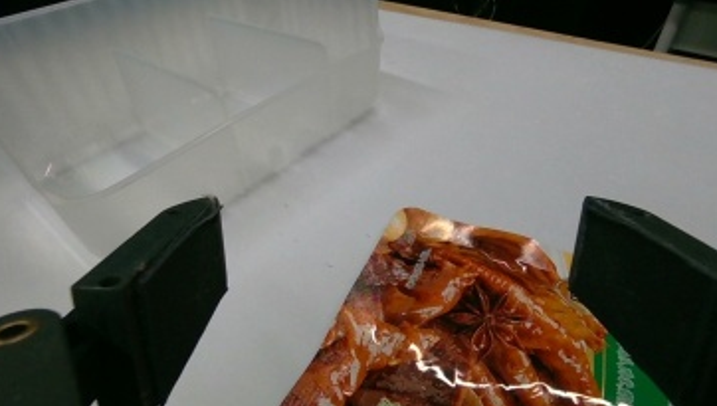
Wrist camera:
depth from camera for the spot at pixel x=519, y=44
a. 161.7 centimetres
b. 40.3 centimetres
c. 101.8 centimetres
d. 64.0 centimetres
b
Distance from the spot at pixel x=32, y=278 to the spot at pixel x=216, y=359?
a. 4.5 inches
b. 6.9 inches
a
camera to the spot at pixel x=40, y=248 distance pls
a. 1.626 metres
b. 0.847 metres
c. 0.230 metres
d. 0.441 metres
c
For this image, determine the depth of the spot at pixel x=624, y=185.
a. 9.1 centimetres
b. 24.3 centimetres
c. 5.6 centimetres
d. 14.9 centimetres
b
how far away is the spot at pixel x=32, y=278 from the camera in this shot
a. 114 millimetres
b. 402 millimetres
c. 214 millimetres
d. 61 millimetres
c
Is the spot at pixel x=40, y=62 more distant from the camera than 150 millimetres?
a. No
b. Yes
b
